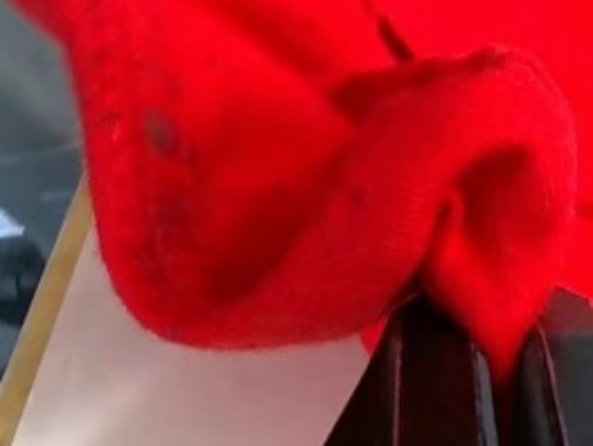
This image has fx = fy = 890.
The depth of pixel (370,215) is 2.9in.
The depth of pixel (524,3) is 7.0in.
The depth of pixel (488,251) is 2.9in.
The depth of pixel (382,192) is 2.9in.
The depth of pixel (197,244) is 3.7in.
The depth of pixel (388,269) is 2.9in.
